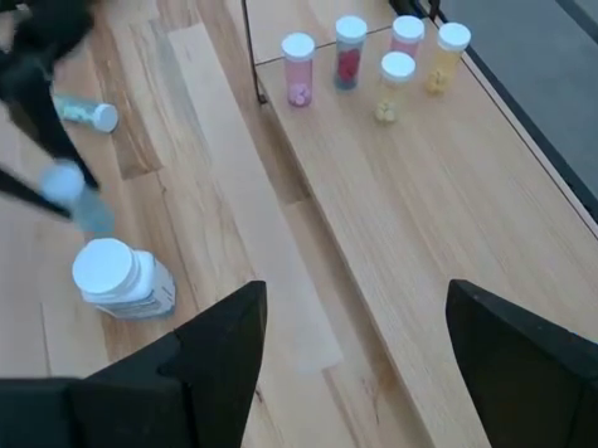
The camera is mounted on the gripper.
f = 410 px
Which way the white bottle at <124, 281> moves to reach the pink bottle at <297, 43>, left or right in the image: right.
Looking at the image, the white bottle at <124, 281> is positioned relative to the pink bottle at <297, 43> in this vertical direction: down.
